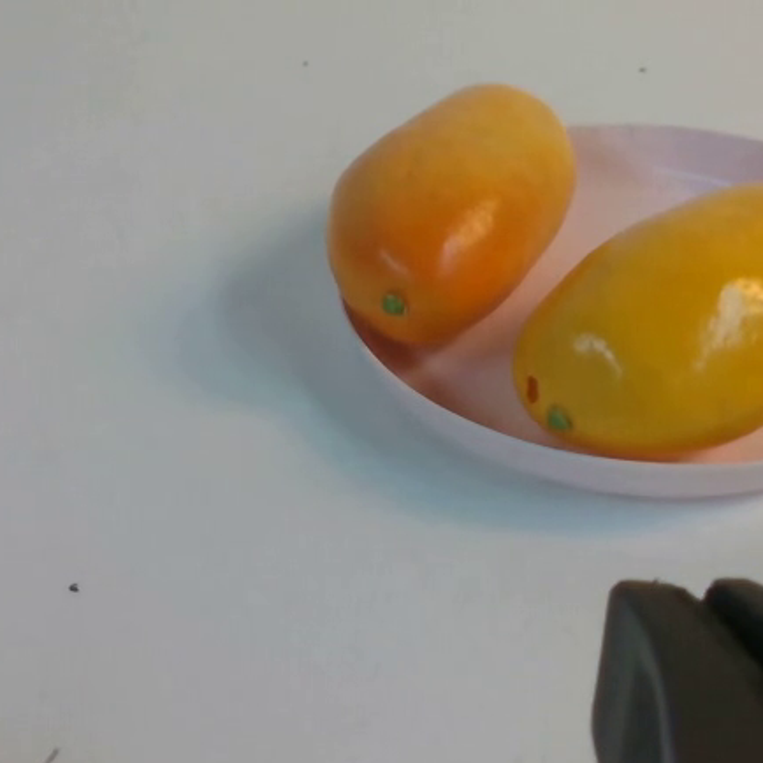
[request] need width of the fruit seen at (x=450, y=206)
[reply] 6.1 cm.
[request] Camera distance of the fruit seen at (x=450, y=206)?
[reply] 30.1 cm.
[request] What is the Euclidean distance between the pink plate seen at (x=639, y=171) and the fruit seen at (x=450, y=206)?
[reply] 13.2 cm.
